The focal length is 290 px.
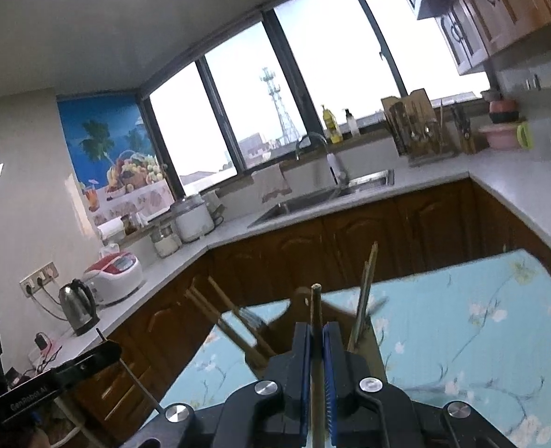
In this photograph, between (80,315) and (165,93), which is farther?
(165,93)

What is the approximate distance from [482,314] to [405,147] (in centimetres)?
124.7

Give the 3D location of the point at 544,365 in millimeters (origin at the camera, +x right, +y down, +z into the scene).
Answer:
(338, 172, 211)

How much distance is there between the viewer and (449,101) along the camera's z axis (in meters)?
1.470

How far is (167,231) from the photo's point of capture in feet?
6.289

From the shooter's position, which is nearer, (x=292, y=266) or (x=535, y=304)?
(x=535, y=304)

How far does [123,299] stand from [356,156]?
5.065 ft

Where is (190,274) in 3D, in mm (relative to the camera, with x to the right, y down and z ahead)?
(-465, 265, 1504)

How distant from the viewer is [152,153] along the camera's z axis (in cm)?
236.5

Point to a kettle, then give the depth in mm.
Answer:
(79,306), 1037 mm

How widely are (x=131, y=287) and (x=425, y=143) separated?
5.538 ft

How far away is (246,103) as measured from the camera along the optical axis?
81.74 inches

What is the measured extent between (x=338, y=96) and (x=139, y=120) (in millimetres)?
1722

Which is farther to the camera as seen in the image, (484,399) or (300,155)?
(300,155)

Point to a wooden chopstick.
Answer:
(316, 384)

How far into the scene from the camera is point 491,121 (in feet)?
4.160

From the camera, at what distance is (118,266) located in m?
1.251

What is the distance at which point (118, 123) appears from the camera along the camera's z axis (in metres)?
2.071

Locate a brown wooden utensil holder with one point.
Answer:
(287,332)

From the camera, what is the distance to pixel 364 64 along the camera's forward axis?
5.483ft
